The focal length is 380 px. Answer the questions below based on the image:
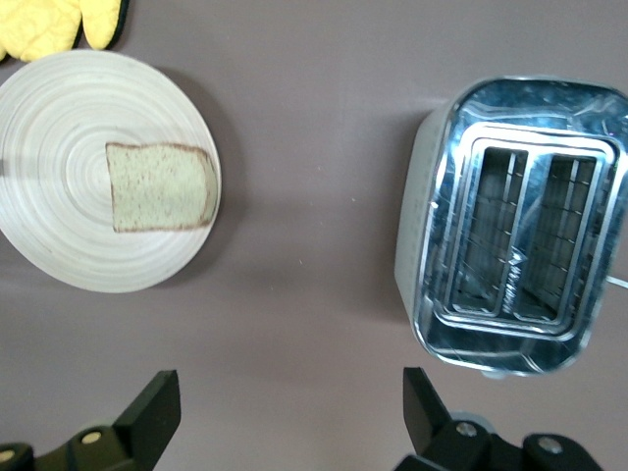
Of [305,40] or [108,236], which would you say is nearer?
[305,40]

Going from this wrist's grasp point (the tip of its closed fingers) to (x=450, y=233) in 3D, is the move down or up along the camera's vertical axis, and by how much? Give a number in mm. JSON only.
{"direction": "up", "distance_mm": 63}

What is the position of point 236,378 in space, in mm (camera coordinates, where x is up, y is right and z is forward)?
(-206, -116, 553)

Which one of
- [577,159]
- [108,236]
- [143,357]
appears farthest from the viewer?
[143,357]

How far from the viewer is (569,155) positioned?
0.973ft

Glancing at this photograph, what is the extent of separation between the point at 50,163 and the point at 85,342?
26.6 centimetres

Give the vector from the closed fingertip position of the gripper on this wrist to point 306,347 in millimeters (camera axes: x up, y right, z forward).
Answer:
(-96, -3, 371)

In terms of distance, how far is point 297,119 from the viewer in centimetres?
48.2

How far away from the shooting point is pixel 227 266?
52.7cm

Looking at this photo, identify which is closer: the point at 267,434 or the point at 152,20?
the point at 152,20

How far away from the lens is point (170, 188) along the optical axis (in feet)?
1.564

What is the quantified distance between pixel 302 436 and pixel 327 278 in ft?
0.807

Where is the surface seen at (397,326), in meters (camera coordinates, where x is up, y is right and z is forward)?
(-0.122, 0.111, 0.517)

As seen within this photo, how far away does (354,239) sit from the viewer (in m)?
0.502

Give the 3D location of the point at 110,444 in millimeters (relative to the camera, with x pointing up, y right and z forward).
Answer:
(-56, -55, 101)

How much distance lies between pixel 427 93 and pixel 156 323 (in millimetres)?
485

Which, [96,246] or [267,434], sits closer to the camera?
[96,246]

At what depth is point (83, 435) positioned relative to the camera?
0.339 feet

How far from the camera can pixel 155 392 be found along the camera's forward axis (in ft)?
0.425

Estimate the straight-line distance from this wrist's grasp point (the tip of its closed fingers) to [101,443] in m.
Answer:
0.078

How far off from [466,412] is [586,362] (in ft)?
0.565

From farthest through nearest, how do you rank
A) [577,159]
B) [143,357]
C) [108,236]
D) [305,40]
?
1. [143,357]
2. [108,236]
3. [305,40]
4. [577,159]

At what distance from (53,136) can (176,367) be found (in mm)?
363

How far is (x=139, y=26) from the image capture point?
486mm

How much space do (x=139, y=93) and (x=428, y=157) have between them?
1.197 feet

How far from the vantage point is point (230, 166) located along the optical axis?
0.504 m

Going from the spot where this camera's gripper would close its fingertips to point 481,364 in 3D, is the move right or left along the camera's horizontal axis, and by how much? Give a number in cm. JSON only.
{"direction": "right", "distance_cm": 15.6}
